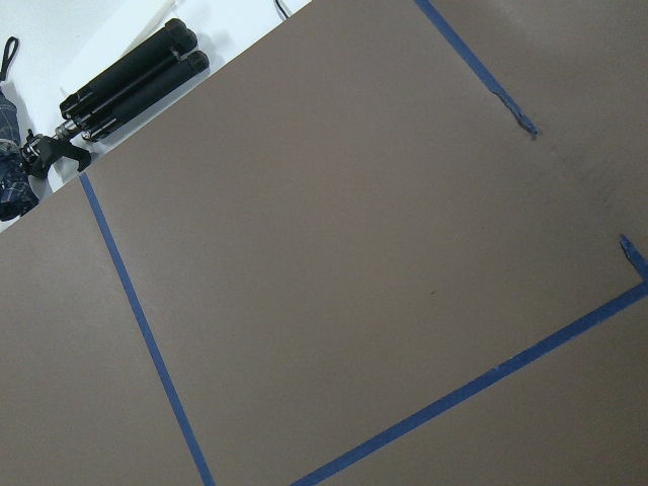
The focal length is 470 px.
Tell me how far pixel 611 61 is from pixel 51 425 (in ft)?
2.065

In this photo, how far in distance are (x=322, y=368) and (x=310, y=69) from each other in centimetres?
29.2

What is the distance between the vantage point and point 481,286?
389mm

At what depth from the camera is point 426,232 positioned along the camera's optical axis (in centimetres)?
41.1

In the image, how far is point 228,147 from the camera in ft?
1.593

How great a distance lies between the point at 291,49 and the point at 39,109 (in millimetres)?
428

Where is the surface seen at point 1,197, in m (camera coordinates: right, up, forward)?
(-0.424, 0.063, 0.617)

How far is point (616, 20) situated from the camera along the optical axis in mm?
399

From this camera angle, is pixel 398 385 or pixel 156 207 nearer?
pixel 398 385

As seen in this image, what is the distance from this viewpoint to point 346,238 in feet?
1.413

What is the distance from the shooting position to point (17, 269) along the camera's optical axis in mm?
534

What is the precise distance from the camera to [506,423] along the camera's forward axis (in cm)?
36.5

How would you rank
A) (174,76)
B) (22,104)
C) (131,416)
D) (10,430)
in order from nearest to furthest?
1. (131,416)
2. (10,430)
3. (174,76)
4. (22,104)

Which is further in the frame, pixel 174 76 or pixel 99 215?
pixel 174 76

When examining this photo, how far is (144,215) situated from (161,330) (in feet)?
0.409

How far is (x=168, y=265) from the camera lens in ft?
1.573

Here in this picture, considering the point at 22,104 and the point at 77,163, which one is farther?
the point at 22,104

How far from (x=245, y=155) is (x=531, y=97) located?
0.888 feet

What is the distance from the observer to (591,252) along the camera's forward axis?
371 millimetres

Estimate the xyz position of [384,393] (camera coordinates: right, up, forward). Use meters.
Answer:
(0.050, -0.124, 0.395)

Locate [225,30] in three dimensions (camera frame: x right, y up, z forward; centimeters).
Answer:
(-12.7, 27.6, 60.4)

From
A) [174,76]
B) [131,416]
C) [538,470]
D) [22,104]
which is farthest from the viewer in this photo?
[22,104]

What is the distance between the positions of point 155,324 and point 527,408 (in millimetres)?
346
